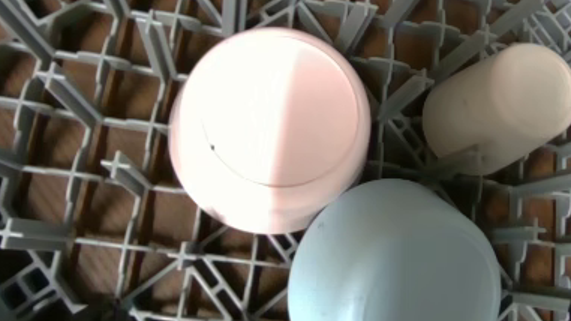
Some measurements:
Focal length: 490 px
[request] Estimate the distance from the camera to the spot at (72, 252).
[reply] 31.8 centimetres
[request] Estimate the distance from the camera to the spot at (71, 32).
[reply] 34.2 centimetres
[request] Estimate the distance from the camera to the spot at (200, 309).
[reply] 31.7 centimetres
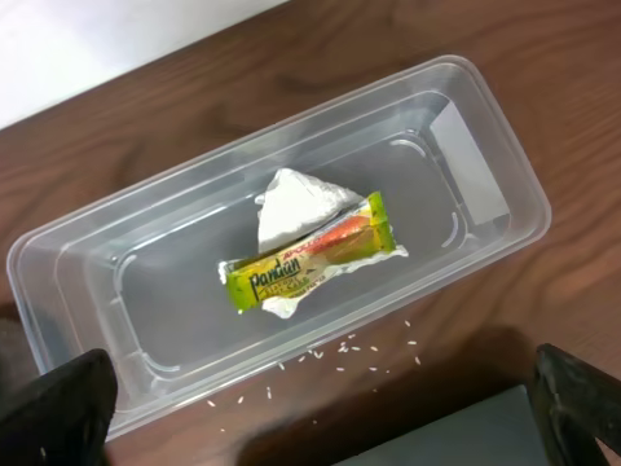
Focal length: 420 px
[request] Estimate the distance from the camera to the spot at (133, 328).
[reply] 34.6 centimetres
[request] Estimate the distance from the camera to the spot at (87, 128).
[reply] 37.1 centimetres
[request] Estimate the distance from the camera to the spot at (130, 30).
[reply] 33.3 centimetres
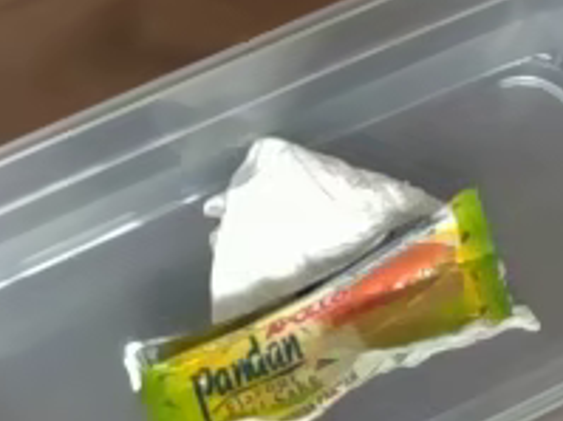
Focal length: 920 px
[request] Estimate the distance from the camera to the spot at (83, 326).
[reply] 35.4 centimetres
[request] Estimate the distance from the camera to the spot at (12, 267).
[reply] 35.5 centimetres
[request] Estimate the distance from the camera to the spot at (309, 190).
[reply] 31.2 centimetres
